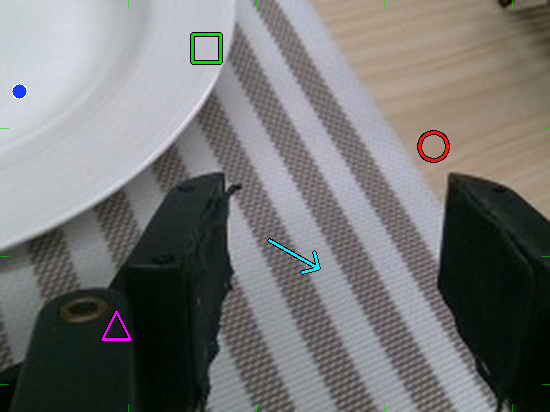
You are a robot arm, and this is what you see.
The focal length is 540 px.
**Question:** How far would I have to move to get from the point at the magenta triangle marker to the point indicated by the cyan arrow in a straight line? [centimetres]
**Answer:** 12.0 cm

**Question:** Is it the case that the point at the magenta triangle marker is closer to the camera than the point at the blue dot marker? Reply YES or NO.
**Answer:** YES

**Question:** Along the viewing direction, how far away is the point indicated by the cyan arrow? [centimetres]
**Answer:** 18.3 cm

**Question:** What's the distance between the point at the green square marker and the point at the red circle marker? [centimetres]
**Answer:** 9.9 cm

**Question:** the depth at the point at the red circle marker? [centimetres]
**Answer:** 21.6 cm

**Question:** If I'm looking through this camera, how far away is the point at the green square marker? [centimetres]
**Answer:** 17.6 cm

